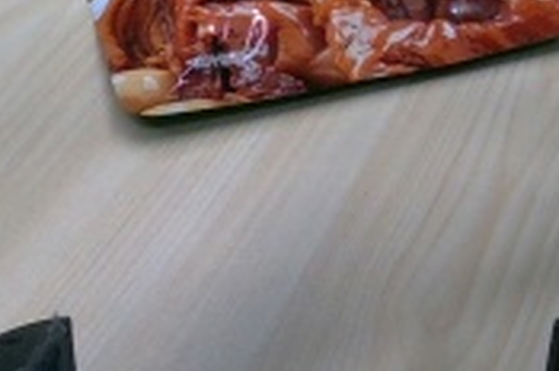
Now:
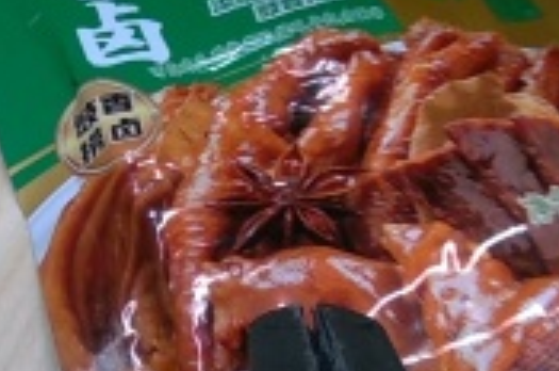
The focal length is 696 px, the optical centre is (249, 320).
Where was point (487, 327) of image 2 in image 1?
[366, 42]
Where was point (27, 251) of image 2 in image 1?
[89, 16]
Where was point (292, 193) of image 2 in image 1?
out of view
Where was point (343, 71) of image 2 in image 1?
out of view
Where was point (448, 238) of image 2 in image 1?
out of view
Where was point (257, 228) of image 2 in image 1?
out of view
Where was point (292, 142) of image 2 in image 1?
out of view
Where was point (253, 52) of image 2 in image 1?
out of view
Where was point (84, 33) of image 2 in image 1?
out of view
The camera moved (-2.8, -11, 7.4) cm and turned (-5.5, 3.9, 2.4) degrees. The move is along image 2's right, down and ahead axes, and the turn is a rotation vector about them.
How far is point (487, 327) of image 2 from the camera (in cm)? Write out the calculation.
Same point in image 1: (366, 42)
Lens distortion: small
With the camera's turn undone = (366, 42) rotated by (5.5, -3.9, -2.4) degrees = (308, -40)
Shift in y = -40 - 327 = -367 px
Pixels from centre = -40 - 320 = -360 px
Depth = (focal length · move down - pixels from centre · move ahead) / shift = (696 · (-11) - (-360) · 7.4) / (-367) = (-7656 - (-2664)) / (-367) = -4992 / (-367) = 13.6 cm
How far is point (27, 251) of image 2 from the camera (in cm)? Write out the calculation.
Same point in image 1: (89, 16)
Lens distortion: small
With the camera's turn undone = (89, 16) rotated by (5.5, -3.9, -2.4) degrees = (14, -66)
Shift in y = -66 - 251 = -317 px
Pixels from centre = -66 - 320 = -386 px
Depth = (focal length · move down - pixels from centre · move ahead) / shift = (696 · (-11) - (-386) · 7.4) / (-317) = (-7656 - (-2856.4)) / (-317) = -4799.6 / (-317) = 15.1 cm
